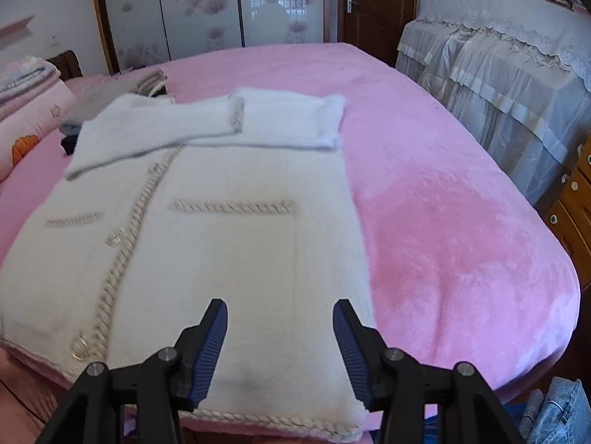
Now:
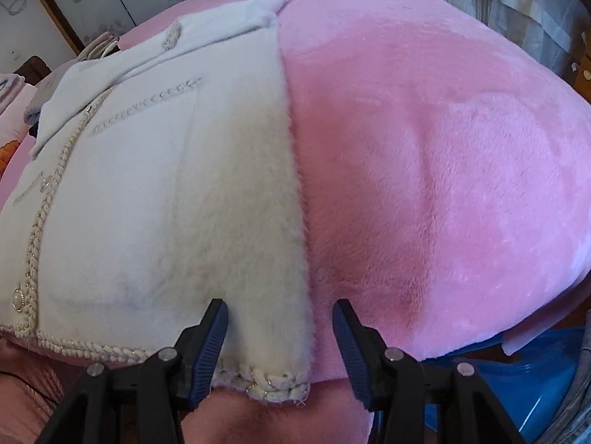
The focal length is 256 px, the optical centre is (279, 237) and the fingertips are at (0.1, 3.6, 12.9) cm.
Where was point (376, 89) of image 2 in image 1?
[419, 255]
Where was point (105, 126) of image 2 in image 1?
[193, 209]
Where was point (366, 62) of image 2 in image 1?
[414, 223]
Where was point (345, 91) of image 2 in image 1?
[401, 253]
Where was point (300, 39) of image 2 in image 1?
[365, 180]
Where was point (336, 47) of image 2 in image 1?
[392, 198]
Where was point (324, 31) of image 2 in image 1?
[383, 175]
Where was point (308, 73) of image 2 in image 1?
[376, 225]
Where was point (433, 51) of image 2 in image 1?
[457, 219]
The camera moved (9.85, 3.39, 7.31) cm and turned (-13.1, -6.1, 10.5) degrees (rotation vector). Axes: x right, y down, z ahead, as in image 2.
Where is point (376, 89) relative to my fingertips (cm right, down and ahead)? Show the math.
In image 1: (419, 255)
Lens distortion: too large to triangulate
Estimated depth ≈ 13.5 cm
Right of the camera ≈ 6.2 cm
Down from the camera ≈ -9.4 cm
Offset = (right, down, depth) - fingertips = (6.2, -9.4, 13.5) - (0.1, 3.6, 12.9) = (6.1, -13.0, 0.6) cm
Between the fingers? no
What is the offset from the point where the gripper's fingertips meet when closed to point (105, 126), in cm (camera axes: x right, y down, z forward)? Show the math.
In image 1: (193, 209)
Lens distortion: too large to triangulate
Estimated depth ≈ 21.1 cm
Right of the camera ≈ -18.8 cm
Down from the camera ≈ -12.0 cm
Offset = (right, down, depth) - fingertips = (-18.8, -12.0, 21.1) - (0.1, 3.6, 12.9) = (-18.9, -15.6, 8.2) cm
Between the fingers? no
